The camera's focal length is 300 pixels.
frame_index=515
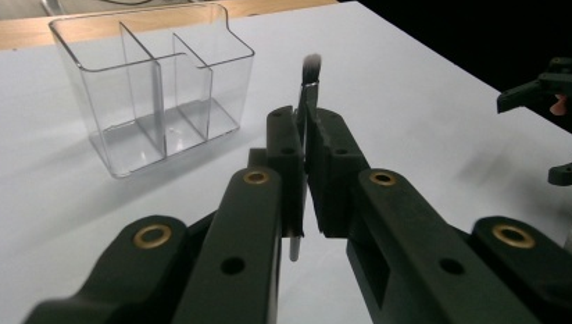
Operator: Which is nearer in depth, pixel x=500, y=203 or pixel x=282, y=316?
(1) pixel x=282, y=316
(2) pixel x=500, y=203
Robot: 1
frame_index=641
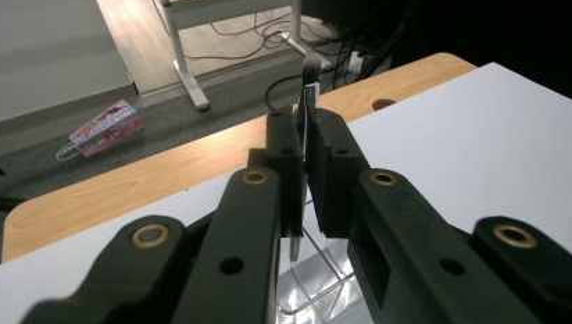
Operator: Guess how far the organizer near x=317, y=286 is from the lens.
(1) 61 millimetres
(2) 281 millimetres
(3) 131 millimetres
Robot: 2
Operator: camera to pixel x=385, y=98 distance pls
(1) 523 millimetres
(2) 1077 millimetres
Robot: 1
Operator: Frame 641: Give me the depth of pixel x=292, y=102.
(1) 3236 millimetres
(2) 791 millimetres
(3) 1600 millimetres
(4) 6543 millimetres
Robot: 3
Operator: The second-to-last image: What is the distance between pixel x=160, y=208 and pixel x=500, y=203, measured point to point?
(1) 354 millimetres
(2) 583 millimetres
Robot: 1
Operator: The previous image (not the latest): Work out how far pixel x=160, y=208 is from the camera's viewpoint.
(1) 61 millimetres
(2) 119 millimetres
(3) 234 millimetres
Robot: 3
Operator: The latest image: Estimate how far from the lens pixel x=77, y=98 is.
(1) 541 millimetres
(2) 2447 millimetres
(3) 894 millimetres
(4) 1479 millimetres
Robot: 4
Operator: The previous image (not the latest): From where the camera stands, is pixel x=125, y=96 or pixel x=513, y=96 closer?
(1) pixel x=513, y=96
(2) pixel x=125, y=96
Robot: 2
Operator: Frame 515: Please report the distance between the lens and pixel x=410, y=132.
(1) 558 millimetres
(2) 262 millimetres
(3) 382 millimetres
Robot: 3
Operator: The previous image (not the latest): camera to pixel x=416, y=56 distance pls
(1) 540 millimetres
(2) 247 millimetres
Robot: 1
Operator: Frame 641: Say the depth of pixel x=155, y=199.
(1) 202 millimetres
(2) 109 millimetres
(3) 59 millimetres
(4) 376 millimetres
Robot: 4
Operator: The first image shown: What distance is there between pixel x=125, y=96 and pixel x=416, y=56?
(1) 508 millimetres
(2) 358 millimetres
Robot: 1
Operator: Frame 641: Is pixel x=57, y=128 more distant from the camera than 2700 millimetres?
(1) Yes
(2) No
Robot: 2
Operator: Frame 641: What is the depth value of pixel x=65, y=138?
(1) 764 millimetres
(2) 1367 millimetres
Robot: 2
